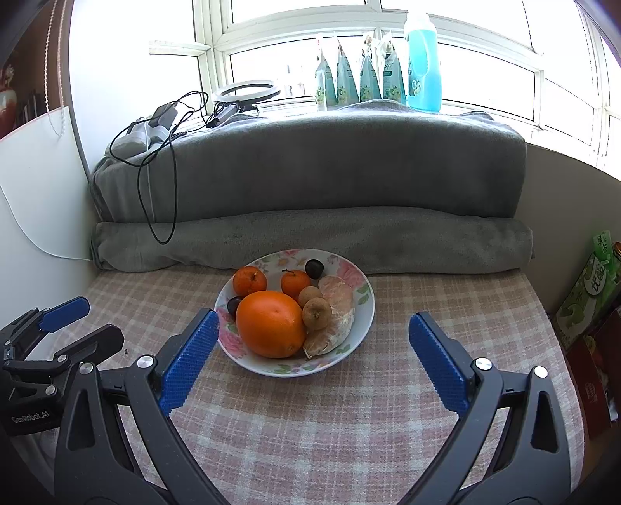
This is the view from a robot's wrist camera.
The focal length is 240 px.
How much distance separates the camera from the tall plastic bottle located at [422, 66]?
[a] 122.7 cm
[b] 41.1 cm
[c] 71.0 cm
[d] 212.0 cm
[b]
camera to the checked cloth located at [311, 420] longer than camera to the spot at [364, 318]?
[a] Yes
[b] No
[b]
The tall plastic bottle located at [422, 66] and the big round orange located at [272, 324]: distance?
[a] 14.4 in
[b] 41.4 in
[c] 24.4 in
[c]
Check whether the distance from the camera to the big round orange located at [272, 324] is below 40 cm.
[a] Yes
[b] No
[a]
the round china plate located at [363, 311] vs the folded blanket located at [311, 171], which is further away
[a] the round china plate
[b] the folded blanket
[b]
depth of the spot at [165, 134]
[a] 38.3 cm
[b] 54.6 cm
[a]
